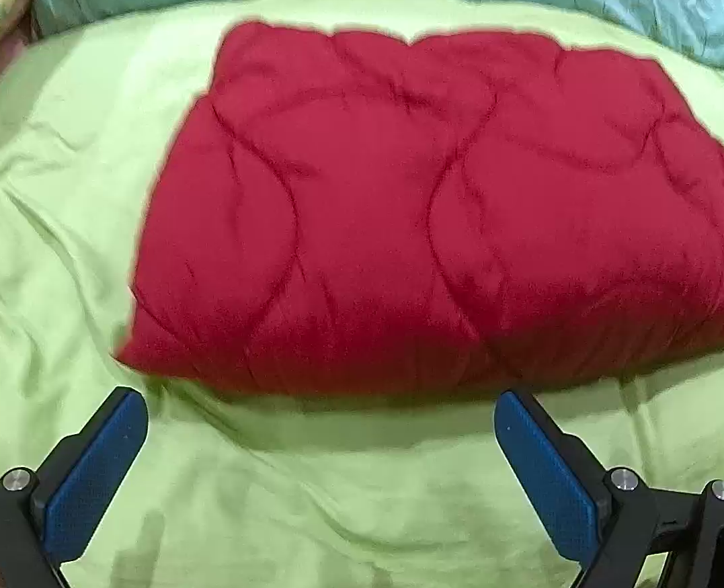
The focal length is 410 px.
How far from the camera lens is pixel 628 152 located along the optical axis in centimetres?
21.2

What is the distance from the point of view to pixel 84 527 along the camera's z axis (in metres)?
0.062

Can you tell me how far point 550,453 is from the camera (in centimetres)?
7.9

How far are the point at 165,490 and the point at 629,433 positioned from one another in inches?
10.44

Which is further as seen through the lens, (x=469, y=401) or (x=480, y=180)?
(x=469, y=401)

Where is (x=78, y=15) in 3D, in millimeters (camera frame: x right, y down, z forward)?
(-452, -453, 446)

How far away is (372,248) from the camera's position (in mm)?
172

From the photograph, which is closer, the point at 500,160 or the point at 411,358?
the point at 411,358

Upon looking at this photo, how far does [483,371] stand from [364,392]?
0.056 m

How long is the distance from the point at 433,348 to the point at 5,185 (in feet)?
1.380

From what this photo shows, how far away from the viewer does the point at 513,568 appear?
17.8 centimetres

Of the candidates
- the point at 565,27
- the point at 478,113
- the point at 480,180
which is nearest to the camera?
the point at 480,180

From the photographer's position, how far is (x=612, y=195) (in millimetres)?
188

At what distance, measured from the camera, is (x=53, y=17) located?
43.2 cm

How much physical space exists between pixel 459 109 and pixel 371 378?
15.9 centimetres

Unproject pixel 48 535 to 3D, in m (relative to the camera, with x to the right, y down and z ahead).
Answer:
(-0.054, 0.045, 0.049)

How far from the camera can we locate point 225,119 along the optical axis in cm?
21.8

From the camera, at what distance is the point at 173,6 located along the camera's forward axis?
1.569ft

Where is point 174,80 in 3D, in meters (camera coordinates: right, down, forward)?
(-0.204, -0.237, 0.384)

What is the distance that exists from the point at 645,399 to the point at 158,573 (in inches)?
11.54

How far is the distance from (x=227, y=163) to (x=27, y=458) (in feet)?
0.660

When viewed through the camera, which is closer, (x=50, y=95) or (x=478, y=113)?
(x=478, y=113)

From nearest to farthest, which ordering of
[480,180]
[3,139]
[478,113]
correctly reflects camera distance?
[480,180] < [478,113] < [3,139]
